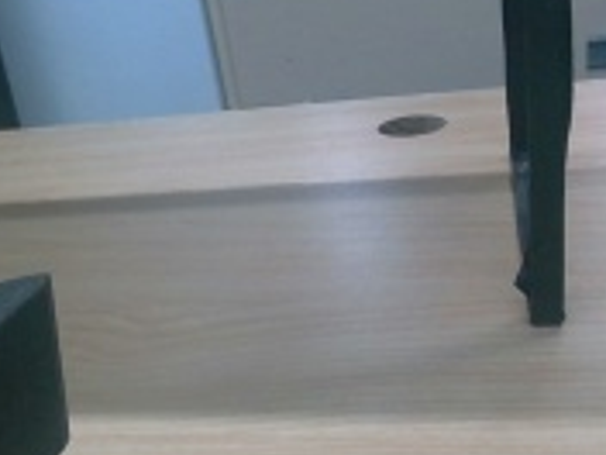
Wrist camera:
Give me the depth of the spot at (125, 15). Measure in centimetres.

179.2 centimetres

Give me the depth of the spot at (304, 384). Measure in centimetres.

28.9 centimetres

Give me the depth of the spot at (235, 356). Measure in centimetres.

31.5 centimetres

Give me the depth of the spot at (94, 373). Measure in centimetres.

31.9 centimetres

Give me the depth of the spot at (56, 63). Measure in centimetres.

187.7 centimetres

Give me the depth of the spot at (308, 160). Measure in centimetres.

54.2 centimetres

